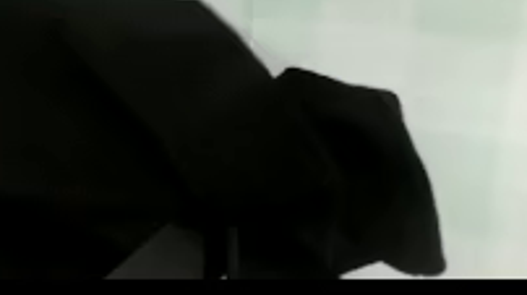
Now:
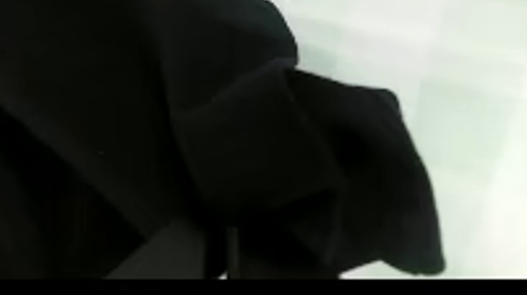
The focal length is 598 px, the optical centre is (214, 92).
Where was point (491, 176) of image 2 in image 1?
[493, 226]
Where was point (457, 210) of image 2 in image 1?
[463, 265]
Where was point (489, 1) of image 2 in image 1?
[460, 41]
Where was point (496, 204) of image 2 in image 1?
[504, 256]
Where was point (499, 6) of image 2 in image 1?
[472, 45]
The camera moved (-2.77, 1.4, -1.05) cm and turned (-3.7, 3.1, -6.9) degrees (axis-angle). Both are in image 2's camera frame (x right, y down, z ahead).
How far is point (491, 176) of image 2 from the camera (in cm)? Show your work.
Match in image 1: (493, 226)
Lens distortion: small
With the camera's turn undone = (493, 226) rotated by (3.7, -3.1, 6.9) degrees = (436, 213)
Disparity in x = 436 - 491 = -55 px
Pixels from centre = 436 - 214 = 222 px
Depth = (focal length × move right - pixels from centre × move ahead) / disparity = (598 × (-2.77) - 222 × (-1.05)) / (-55) = (-1656.46 - (-233.1)) / (-55) = -1423.36 / (-55) = 25.9 cm
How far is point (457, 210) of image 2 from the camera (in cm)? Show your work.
Match in image 1: (463, 265)
Lens distortion: small
With the camera's turn undone = (463, 265) rotated by (3.7, -3.1, 6.9) degrees = (403, 247)
Disparity in x = 403 - 457 = -54 px
Pixels from centre = 403 - 214 = 189 px
Depth = (focal length × move right - pixels from centre × move ahead) / disparity = (598 × (-2.77) - 189 × (-1.05)) / (-54) = (-1656.46 - (-198.45)) / (-54) = -1458.01 / (-54) = 27.0 cm
